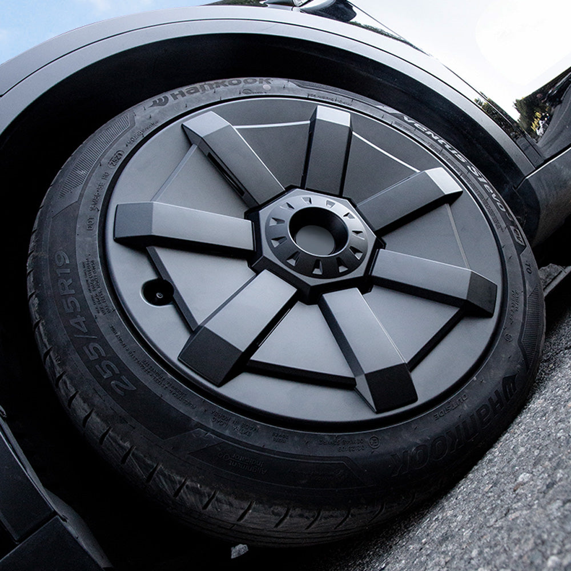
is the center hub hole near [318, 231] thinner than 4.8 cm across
no

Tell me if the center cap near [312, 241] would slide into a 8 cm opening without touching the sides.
no

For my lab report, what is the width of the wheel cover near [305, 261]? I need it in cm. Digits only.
51.1

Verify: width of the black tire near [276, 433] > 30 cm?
yes

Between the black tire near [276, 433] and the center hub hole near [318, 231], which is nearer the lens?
black tire

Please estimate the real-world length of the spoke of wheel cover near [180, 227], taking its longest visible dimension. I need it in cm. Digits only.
16.8

